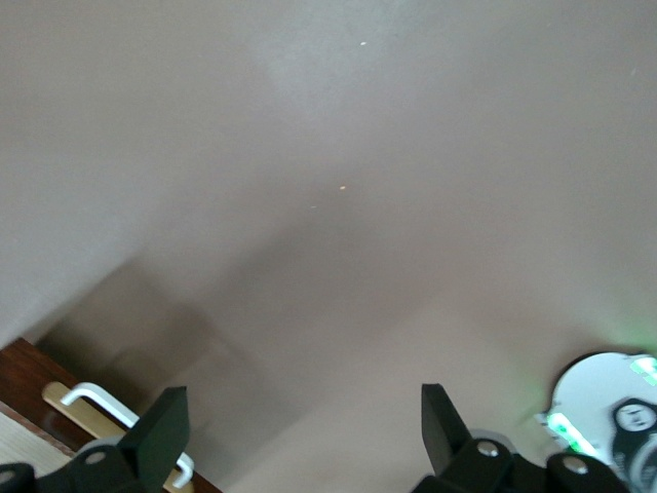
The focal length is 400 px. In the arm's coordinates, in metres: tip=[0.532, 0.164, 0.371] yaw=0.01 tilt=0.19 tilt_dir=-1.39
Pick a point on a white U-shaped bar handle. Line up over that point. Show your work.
White U-shaped bar handle: at (85, 389)
Going straight down, the gripper lands at: (309, 208)
Offset right in the picture: about -0.243 m
Offset up in the picture: about -0.160 m
Picture right, in the arm's axes = (cos(yaw), sin(yaw)) = (cos(0.01), sin(0.01)) = (1.000, 0.010)
Picture up, in the arm's axes = (-sin(yaw), cos(yaw)) = (-0.010, 1.000)
Move = offset right * picture right + offset up * picture up = -0.243 * (1.000, 0.010) + (-0.160) * (-0.010, 1.000) = (-0.241, -0.162) m
Goal = tip + move = (0.532, 0.164) + (-0.241, -0.162) = (0.291, 0.002) m
Length of the move = sqrt((-0.241)^2 + (-0.162)^2) = 0.290 m
Lined up already (within 0.02 m)? 0.290 >= 0.02, so no
